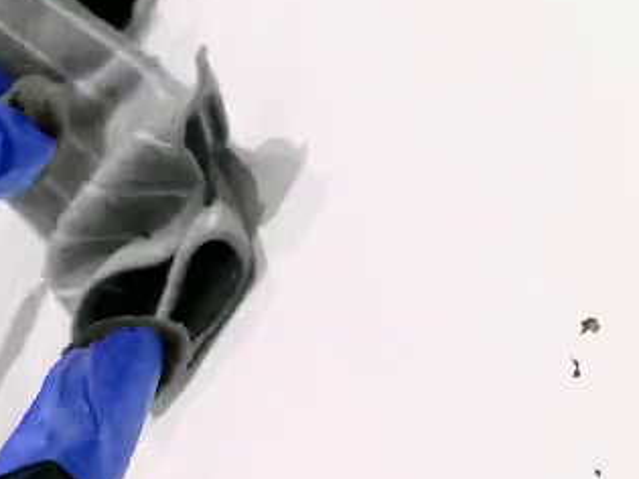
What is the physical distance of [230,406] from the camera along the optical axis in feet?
0.914

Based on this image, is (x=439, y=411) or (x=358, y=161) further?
(x=358, y=161)

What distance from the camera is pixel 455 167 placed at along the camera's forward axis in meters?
0.235

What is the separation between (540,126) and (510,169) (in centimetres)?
1.2

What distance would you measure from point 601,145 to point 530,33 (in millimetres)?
44

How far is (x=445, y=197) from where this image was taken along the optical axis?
0.234m

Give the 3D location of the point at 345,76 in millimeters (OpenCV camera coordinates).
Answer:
(8, -53, 300)

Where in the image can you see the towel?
(149,195)

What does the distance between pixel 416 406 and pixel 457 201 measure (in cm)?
5.2

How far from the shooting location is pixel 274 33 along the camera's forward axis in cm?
36.4

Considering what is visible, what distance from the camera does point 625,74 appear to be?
0.653 ft

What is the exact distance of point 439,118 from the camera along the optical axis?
248 millimetres

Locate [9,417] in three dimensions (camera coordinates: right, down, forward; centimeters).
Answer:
(-15.9, 9.1, 45.7)

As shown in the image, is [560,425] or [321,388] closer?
[560,425]

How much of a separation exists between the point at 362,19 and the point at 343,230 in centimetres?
7.9

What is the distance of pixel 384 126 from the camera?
0.881 feet

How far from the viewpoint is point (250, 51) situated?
0.380 metres

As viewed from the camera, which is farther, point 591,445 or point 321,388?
point 321,388
